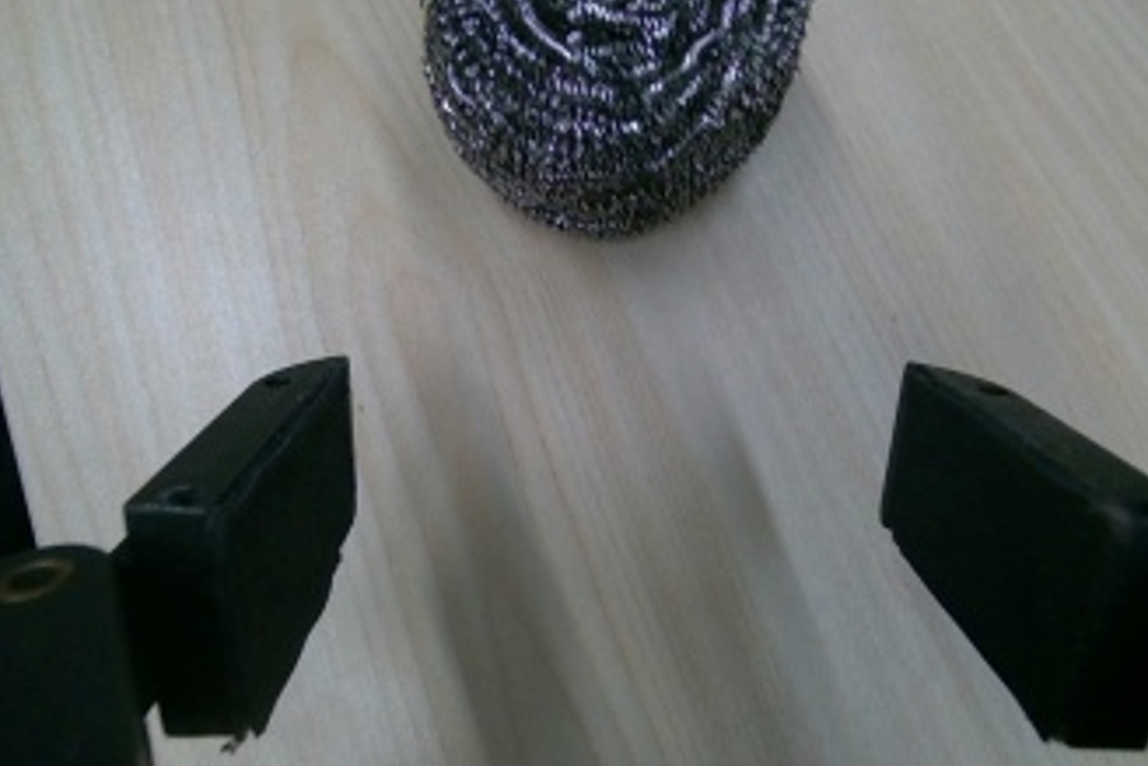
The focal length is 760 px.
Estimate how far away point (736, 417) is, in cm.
13.3
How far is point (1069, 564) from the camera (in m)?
0.066
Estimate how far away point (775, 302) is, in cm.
13.8
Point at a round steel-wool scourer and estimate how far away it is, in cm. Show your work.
Position in the image: (614, 33)
Edge pixels: (428, 80), (789, 80)
Size in the image = 789 - 428 = 361 px
Real size: about 5.4 cm
Depth = focal length * real size / size in the image = 760 * 5.4 / 361 = 11.4 cm
